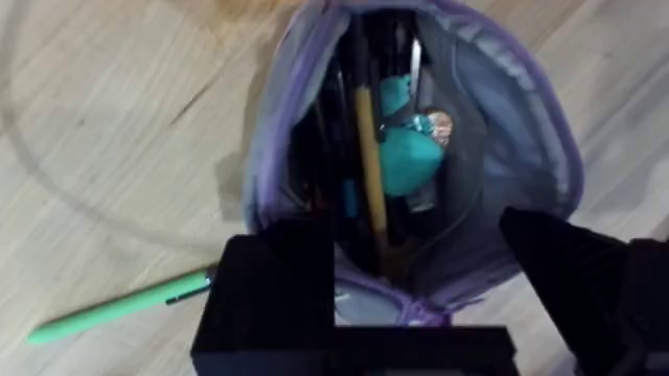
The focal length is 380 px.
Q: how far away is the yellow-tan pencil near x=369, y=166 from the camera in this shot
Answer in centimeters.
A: 21.6cm
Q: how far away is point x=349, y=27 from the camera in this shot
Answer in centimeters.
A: 19.1cm
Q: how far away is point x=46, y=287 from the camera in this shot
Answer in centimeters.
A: 23.6cm
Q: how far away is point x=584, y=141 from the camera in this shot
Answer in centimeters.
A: 29.5cm
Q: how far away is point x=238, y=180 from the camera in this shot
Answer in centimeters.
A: 24.1cm
